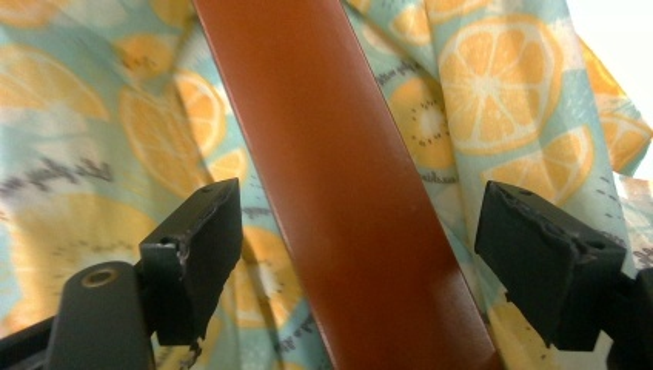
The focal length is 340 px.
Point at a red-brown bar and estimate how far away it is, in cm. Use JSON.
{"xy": [395, 312], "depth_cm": 10.3}
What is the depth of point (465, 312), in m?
0.105
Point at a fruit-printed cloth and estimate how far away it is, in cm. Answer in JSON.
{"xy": [515, 113], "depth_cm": 11.3}
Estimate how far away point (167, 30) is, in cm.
14.1
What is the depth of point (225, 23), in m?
0.113
